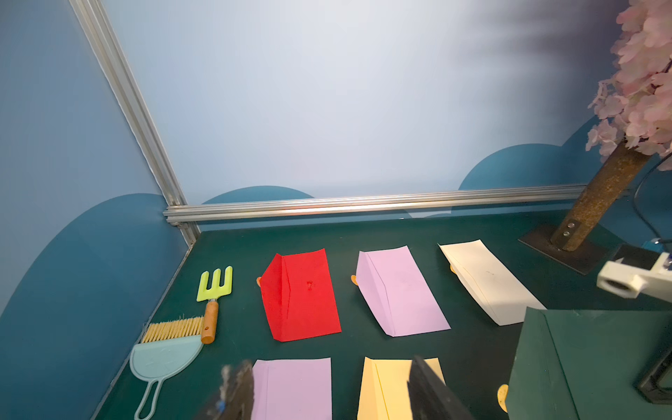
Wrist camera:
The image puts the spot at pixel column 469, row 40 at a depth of 46.8 centimetres.
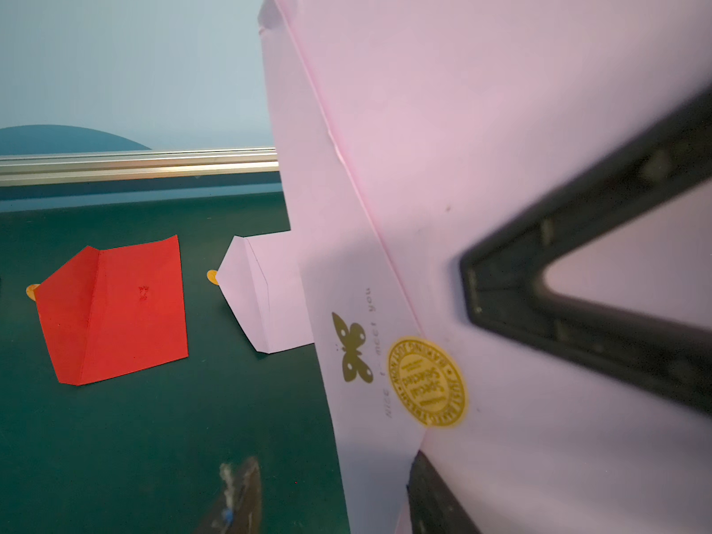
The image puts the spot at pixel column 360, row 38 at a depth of 8.0 centimetres.
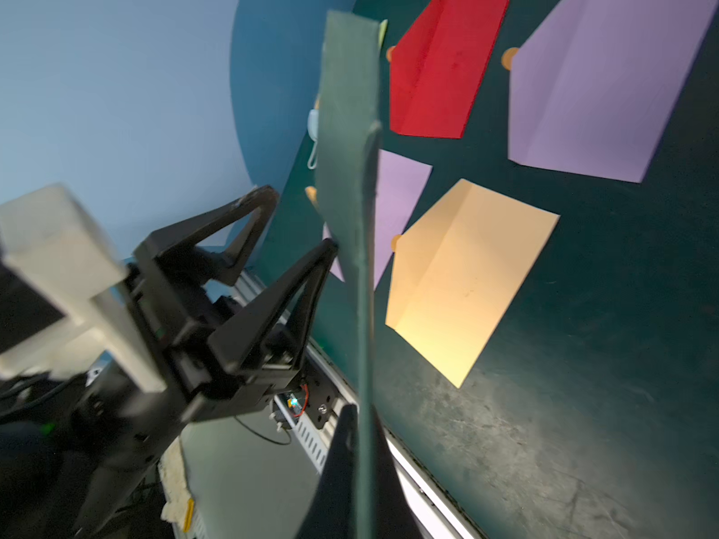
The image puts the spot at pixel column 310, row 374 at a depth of 53.8 centimetres.
